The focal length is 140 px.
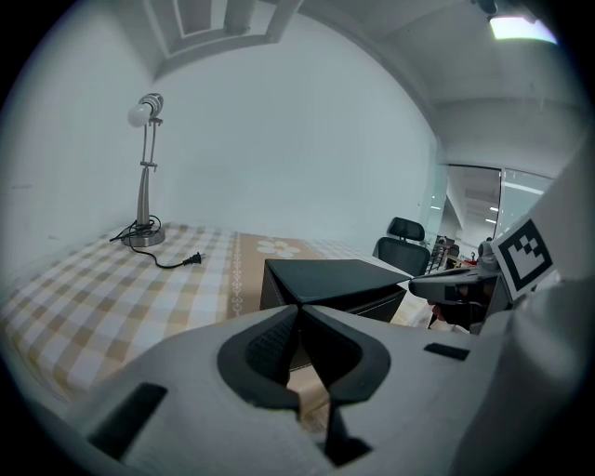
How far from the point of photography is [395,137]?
0.88 metres

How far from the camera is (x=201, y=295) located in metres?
0.22

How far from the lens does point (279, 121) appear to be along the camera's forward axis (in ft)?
1.82

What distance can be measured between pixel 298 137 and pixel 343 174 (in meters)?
0.34

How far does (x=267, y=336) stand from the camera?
0.07 metres

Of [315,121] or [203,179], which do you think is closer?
[203,179]

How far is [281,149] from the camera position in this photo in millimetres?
602

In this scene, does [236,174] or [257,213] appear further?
[257,213]

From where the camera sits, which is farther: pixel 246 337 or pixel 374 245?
pixel 374 245

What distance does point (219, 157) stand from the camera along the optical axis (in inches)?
20.06

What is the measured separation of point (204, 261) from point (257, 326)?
0.34m

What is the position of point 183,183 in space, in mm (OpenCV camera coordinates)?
(-486, -228, 477)

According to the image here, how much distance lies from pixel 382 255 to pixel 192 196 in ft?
4.42

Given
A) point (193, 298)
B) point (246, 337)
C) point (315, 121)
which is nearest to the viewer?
point (246, 337)

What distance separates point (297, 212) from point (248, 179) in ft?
0.95

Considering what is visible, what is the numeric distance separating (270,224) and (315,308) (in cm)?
62.1

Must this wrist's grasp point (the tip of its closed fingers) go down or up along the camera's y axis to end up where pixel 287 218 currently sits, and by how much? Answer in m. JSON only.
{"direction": "up", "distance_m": 0.152}

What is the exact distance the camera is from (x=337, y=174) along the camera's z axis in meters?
0.76

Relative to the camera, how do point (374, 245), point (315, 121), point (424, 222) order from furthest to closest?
point (424, 222) > point (374, 245) > point (315, 121)

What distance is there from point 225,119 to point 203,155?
0.19 meters

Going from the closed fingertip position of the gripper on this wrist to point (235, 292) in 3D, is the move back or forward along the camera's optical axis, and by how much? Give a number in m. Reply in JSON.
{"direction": "forward", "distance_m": 0.144}

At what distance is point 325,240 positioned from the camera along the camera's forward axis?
856 millimetres

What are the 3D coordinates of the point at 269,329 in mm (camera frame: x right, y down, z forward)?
(-16, 51, 68)

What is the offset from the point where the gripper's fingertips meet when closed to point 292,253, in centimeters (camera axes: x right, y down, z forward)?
(-2.8, 0.9, 41.9)

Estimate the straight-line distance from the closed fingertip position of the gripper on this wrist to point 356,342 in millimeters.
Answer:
59

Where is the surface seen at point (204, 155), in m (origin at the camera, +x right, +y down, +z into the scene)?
(-0.394, -0.347, 0.482)

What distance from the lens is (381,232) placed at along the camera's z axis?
1.08m
